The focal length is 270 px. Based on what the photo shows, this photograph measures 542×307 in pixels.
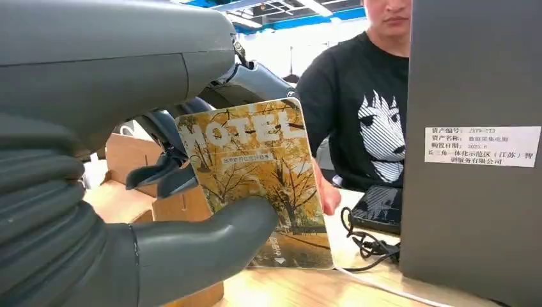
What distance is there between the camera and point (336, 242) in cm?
31.6

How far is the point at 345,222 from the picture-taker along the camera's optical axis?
358 millimetres

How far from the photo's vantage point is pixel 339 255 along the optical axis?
0.289 metres

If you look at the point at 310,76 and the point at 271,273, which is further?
the point at 310,76

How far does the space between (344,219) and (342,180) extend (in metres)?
0.343

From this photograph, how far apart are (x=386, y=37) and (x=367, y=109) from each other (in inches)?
6.65

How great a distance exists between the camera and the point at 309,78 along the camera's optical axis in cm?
63.6

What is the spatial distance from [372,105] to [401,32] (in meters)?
0.170

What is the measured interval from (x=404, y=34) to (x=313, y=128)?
0.950 ft

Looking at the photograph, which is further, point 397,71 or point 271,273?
point 397,71

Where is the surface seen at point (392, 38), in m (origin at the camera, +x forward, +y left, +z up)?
(0.614, -0.266, 0.263)

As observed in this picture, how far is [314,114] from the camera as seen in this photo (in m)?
0.619

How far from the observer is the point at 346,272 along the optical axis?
0.261m

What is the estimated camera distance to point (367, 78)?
62.3cm

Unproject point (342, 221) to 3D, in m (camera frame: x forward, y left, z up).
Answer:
(0.360, -0.089, -0.088)

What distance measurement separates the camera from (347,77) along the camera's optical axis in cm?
62.4

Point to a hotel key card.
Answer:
(258, 176)
